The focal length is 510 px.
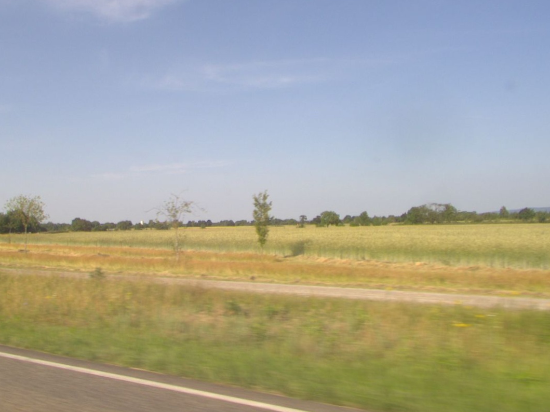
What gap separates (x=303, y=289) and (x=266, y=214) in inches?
793

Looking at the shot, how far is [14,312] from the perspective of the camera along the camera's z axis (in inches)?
394

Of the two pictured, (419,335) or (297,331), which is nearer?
(419,335)

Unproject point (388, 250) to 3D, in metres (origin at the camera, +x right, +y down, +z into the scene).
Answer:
(7.26, 2.88, 35.23)

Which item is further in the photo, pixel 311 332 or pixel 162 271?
pixel 162 271

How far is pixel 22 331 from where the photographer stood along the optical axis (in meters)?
7.39

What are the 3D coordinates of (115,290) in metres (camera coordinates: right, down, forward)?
(-4.19, 2.13, 12.87)

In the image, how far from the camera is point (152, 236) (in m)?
62.0

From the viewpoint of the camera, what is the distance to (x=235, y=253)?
138 feet

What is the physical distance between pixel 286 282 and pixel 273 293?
4.72 m

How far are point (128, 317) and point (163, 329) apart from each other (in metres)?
0.90

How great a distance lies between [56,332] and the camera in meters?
7.63

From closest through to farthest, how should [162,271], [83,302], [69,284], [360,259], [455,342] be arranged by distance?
[455,342], [83,302], [69,284], [162,271], [360,259]

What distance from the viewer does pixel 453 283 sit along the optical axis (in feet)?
64.6

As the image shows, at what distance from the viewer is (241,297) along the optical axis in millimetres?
13665

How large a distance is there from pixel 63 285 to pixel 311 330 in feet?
25.5

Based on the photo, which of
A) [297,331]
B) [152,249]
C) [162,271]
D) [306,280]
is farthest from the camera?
[152,249]

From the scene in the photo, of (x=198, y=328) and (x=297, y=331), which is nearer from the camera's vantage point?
(x=198, y=328)

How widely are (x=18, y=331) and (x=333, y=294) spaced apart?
988 centimetres

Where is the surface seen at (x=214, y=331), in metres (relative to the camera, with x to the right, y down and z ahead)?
(-1.14, 2.27, 9.48)

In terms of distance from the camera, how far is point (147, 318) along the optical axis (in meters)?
10.4

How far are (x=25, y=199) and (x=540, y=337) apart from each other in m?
33.7

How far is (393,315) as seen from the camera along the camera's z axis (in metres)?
10.4
